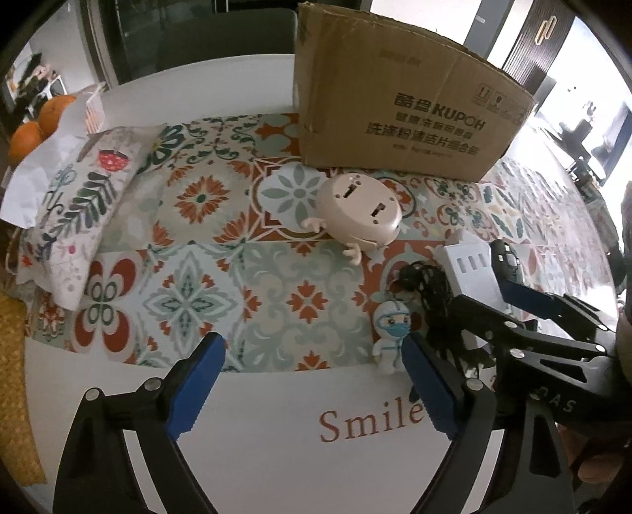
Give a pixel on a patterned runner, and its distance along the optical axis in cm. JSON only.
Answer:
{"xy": [221, 245], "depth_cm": 18.5}

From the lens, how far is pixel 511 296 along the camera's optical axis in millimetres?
146

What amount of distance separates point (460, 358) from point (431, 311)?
1.74 inches

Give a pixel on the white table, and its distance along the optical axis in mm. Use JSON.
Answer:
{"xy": [269, 435], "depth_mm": 137}

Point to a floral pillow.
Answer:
[75, 210]

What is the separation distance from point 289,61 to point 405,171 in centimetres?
36.4

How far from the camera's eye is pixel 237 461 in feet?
0.41

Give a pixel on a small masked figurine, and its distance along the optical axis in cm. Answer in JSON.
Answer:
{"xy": [391, 336], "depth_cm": 15.1}

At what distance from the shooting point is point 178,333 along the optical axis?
155mm

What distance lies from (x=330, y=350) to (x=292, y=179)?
0.15 m

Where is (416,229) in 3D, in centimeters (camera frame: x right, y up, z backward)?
(9.7, 3.6, -21.1)

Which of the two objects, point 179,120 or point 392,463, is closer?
point 392,463

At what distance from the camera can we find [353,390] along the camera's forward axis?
15.4cm

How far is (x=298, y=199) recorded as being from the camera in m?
0.21

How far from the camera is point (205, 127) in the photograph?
9.56 inches

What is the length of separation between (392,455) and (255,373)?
12.1cm

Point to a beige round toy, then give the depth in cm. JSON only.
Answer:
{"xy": [358, 212], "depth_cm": 16.7}

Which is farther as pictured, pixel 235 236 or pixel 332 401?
pixel 235 236

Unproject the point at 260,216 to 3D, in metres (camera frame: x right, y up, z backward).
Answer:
(-0.045, 0.045, -0.199)

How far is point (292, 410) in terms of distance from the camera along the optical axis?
0.14 m

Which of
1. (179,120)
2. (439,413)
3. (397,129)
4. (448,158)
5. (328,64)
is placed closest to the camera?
(439,413)

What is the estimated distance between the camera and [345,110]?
0.524 ft

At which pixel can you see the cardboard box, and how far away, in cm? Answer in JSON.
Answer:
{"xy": [399, 107], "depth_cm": 15.6}
